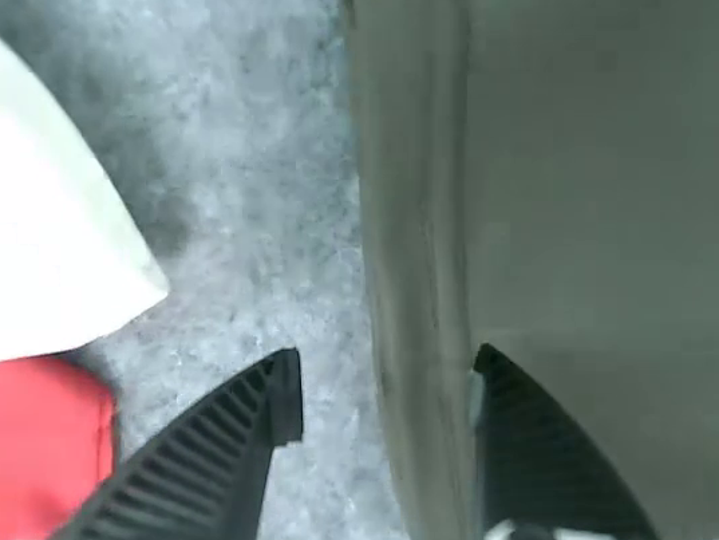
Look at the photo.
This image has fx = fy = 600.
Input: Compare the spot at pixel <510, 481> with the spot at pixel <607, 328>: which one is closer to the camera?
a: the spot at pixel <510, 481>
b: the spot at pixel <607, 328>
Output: a
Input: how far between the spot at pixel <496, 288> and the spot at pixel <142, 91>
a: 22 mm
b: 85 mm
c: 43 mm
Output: b
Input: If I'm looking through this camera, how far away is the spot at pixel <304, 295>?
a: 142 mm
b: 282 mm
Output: a
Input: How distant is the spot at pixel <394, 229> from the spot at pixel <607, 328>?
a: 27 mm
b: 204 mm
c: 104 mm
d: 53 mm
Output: d
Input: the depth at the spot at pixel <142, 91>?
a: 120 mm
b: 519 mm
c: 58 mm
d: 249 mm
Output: a
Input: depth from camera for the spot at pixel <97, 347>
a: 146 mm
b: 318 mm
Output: a
